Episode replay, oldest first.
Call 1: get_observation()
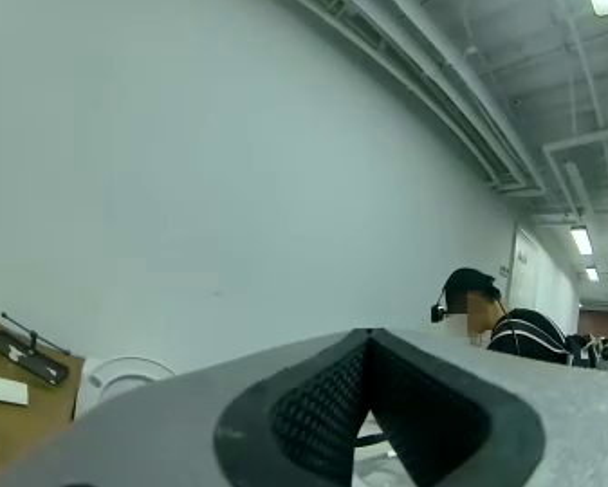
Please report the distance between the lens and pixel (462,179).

About 2.10 m.

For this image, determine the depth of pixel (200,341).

I'd say 1.12 m.

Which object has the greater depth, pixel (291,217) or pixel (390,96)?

That's pixel (390,96).

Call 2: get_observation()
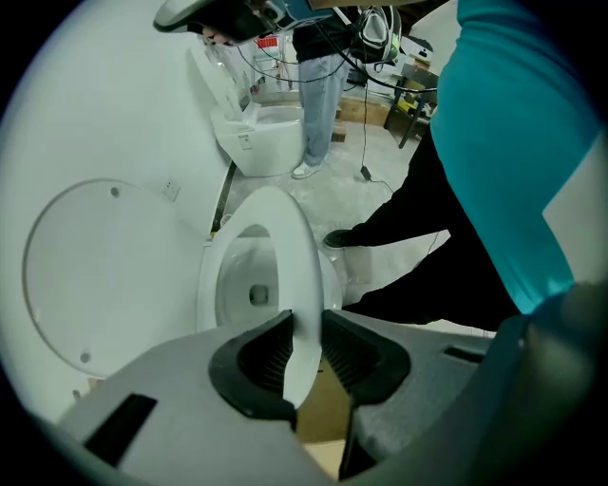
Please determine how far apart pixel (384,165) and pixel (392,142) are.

Estimated: 0.49 m.

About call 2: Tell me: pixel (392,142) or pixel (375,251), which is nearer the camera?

It looks like pixel (375,251) is nearer.

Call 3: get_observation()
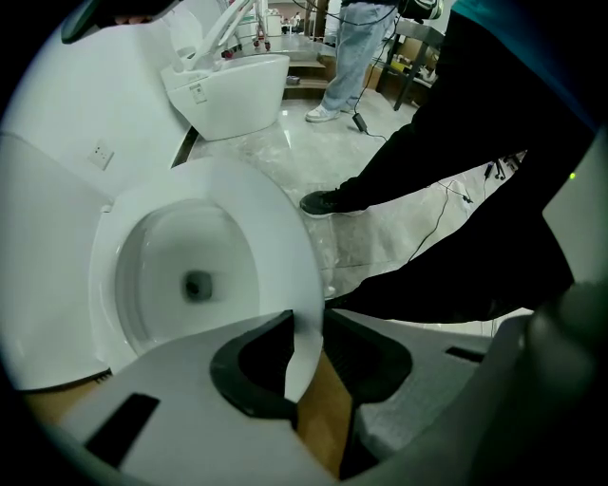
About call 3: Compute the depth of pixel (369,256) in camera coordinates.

0.58 m or so.

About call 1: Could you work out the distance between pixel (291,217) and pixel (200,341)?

Approximately 0.67 m.

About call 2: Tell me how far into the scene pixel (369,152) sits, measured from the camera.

Somewhere near 1.14 m.

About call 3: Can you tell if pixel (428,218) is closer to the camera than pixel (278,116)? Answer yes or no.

Yes.

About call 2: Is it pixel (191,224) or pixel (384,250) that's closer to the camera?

Pretty sure it's pixel (191,224).

